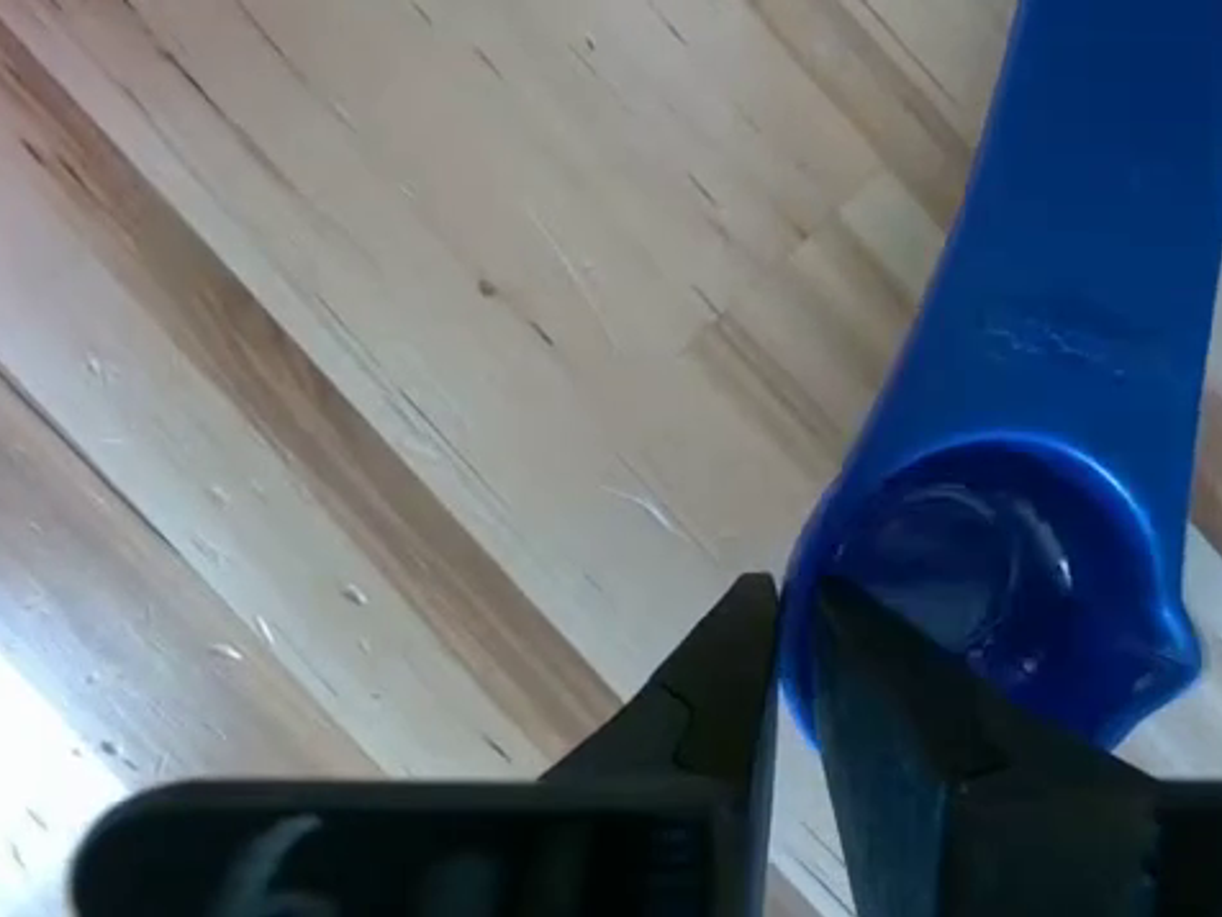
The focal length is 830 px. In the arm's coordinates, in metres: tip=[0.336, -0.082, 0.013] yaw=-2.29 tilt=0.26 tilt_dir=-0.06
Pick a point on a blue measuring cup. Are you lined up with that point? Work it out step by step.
Blue measuring cup: pixel (1002, 556)
Where the gripper would land: (813, 567)
Gap right in the picture: about 0.025 m
Gap up in the picture: about 0.008 m
Picture right, in the arm's axes = (cos(yaw), sin(yaw)) = (cos(-2.29), sin(-2.29)) = (-0.659, -0.752)
Picture up, in the arm's axes = (-sin(yaw), cos(yaw)) = (0.752, -0.659)
Move = gap right * picture right + gap up * picture up = 0.025 * (-0.659, -0.752) + 0.008 * (0.752, -0.659) = (-0.010, -0.024) m
Target = tip + move = (0.336, -0.082) + (-0.010, -0.024) = (0.326, -0.106) m
Distance to move = sqrt((-0.010)^2 + (-0.024)^2) = 0.026 m
Lined up (within 0.02 m)? 0.026 >= 0.02, so no
